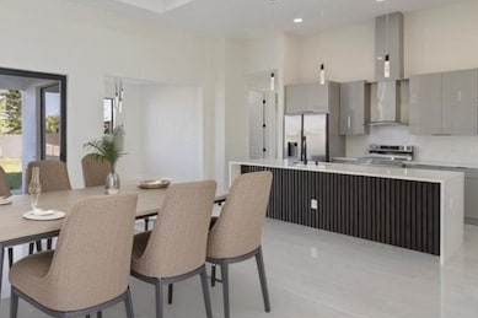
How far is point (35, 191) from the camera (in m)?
2.260
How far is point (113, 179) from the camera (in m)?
2.820
